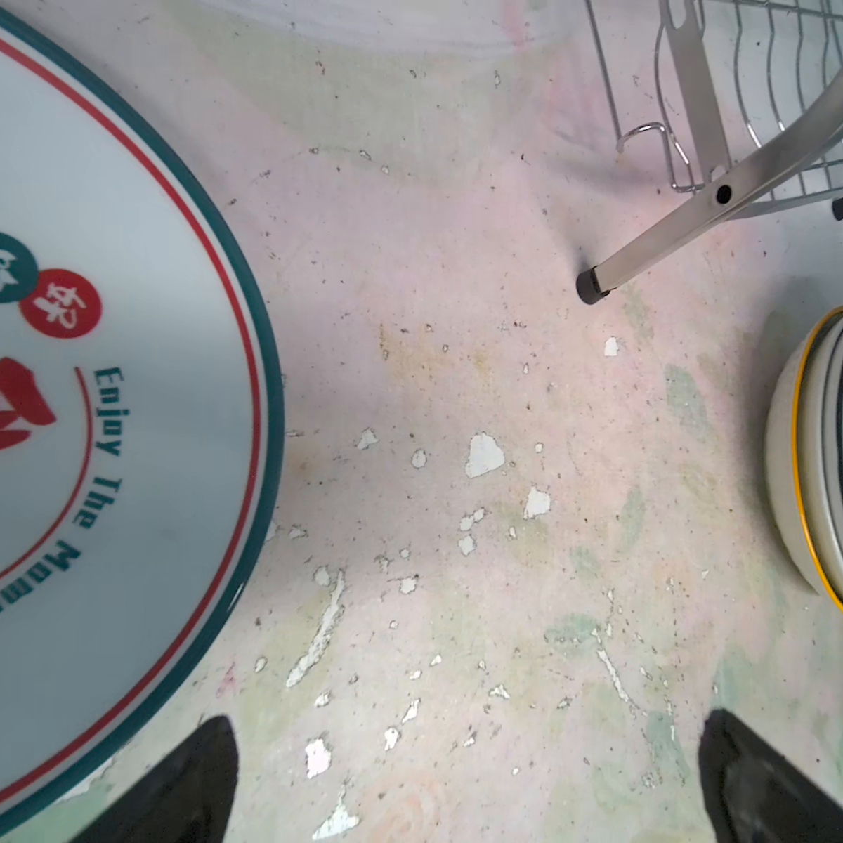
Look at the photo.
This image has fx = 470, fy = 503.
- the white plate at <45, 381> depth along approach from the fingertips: 63 mm
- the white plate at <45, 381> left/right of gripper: left
